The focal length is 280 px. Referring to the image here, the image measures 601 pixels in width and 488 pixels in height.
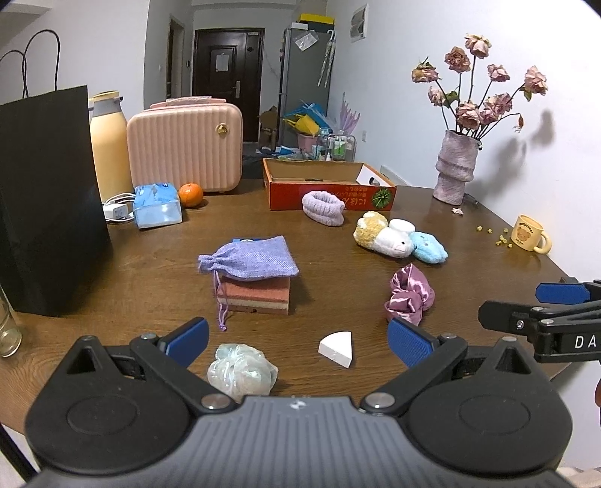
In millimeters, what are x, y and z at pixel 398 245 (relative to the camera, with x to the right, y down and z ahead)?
(183, -10, 494)

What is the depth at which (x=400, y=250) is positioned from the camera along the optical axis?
1.613ft

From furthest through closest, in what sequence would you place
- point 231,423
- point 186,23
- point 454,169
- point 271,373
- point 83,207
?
point 186,23, point 454,169, point 83,207, point 271,373, point 231,423

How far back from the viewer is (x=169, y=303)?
376mm

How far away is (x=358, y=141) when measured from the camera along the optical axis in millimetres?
2188

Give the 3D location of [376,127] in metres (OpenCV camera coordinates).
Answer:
(0.555, -0.888, 1.830)

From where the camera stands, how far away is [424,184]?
1340 millimetres

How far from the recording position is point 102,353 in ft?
0.233

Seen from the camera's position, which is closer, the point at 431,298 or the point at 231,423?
the point at 231,423

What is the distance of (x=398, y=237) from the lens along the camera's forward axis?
50.5 cm

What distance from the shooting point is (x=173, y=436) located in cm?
4.4

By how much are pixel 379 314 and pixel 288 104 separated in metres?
3.068

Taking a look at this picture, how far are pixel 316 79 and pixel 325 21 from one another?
796mm

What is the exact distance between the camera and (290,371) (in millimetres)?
308

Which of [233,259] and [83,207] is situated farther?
[83,207]

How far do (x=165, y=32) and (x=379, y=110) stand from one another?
269.7 cm

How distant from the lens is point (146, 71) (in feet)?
6.760

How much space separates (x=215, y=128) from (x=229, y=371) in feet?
1.882

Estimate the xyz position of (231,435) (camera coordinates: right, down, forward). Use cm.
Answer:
(-1.4, 3.8, 4.8)

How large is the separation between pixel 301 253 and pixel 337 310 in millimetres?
151

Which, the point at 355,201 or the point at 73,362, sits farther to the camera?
the point at 355,201

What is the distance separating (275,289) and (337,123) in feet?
8.743

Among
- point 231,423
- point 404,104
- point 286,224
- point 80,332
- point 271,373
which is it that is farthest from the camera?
point 404,104
